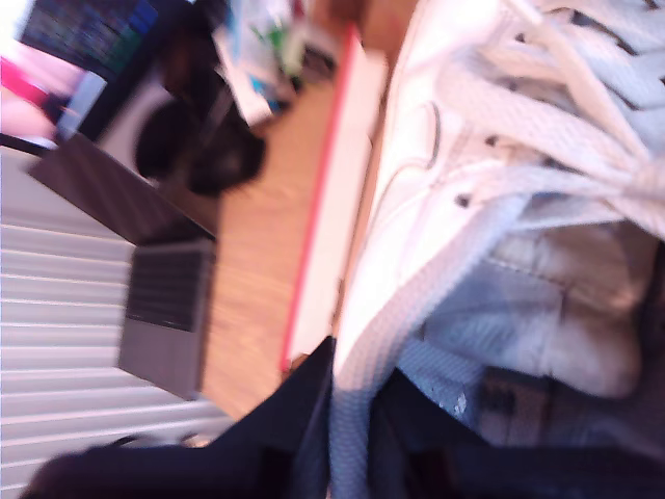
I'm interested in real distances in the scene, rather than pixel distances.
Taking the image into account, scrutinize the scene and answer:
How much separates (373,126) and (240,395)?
350 millimetres

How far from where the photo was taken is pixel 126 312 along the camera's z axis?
845 mm

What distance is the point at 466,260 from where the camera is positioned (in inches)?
3.40

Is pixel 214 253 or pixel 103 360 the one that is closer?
pixel 214 253

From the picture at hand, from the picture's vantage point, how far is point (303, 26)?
503mm

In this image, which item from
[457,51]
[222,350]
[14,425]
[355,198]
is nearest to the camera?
[457,51]

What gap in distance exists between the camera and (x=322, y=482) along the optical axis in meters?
0.101

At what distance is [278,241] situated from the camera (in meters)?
0.560

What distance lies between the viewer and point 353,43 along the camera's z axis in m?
0.444

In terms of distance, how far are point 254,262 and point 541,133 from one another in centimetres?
52.0

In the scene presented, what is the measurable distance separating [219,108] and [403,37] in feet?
1.054

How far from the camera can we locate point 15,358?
2.569ft

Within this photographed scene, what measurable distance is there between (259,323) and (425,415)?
490mm

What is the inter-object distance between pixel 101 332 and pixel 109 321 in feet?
0.074

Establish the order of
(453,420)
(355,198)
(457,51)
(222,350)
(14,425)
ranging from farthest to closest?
1. (14,425)
2. (222,350)
3. (355,198)
4. (457,51)
5. (453,420)

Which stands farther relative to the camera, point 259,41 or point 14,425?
point 14,425

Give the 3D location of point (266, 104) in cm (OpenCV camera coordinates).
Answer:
(-8.6, -17.3, 56.4)

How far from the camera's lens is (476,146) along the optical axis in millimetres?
104

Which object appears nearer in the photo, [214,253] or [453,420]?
[453,420]

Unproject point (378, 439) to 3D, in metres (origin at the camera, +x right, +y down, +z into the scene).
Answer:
(0.008, 0.037, 0.094)

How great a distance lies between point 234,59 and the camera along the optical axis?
0.542m

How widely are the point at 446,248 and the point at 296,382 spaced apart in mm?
43

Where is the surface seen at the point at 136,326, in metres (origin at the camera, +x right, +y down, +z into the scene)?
(-0.341, 0.131, 0.803)
